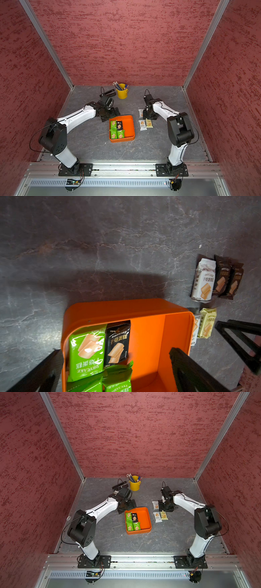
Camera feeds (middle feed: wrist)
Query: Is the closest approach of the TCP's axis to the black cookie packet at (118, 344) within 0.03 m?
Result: no
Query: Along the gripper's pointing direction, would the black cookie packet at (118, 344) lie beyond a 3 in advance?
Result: no
